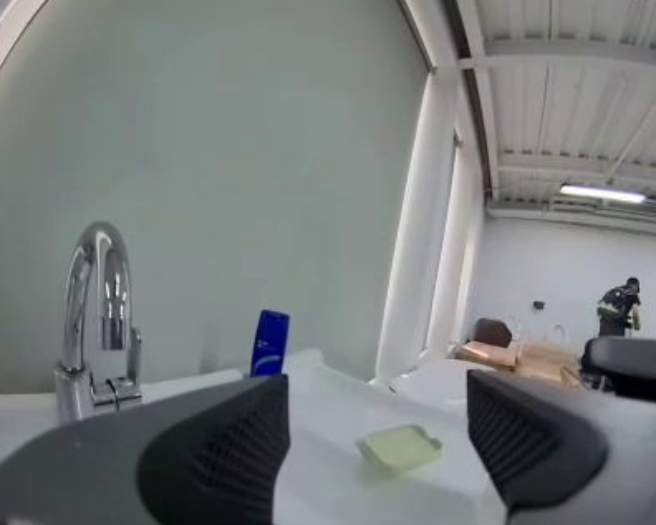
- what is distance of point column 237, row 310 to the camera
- Approximately 62.0 cm.
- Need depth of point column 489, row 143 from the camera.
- 222.5 cm, roughly.
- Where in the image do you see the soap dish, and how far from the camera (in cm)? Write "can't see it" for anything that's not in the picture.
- column 400, row 451, 32.7 cm
